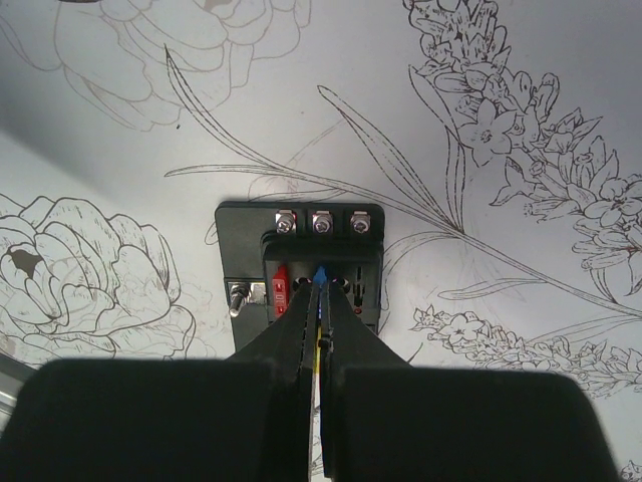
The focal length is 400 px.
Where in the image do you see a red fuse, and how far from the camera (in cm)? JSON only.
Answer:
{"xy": [282, 289], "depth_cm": 15.3}

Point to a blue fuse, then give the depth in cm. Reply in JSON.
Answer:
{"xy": [319, 274], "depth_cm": 15.3}

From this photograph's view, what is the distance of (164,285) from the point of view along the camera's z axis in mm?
190

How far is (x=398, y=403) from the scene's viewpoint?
32 mm

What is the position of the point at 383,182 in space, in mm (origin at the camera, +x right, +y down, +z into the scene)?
(24, -24, 157)

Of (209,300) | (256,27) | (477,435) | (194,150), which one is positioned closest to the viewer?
(477,435)

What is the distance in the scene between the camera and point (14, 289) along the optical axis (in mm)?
197

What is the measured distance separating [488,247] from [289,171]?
90 mm

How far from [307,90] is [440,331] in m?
0.127

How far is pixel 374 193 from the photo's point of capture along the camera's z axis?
160mm

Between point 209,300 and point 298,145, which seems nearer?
point 298,145

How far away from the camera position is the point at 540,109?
141mm

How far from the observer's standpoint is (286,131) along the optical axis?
0.150 metres

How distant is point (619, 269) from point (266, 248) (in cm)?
15.2

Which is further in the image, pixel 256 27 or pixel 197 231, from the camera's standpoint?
pixel 197 231

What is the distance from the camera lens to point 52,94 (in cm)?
14.9

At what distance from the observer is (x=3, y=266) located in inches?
7.50

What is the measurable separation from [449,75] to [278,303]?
10.4 cm

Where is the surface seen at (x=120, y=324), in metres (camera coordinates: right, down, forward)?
(-0.106, 0.042, 0.204)

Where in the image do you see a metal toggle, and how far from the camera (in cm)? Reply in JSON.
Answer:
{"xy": [238, 297], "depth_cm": 17.9}
